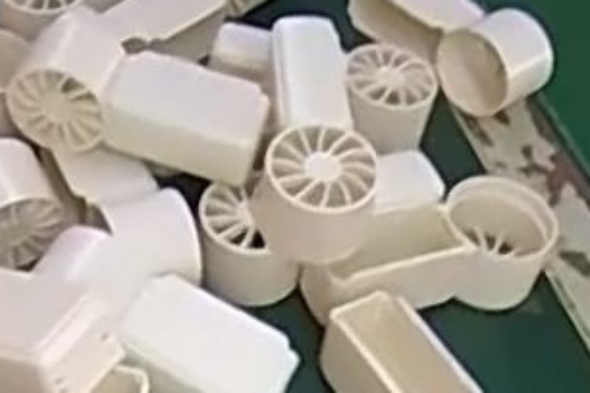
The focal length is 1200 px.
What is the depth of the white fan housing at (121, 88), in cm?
45.7
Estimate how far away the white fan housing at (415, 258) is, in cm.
44.3
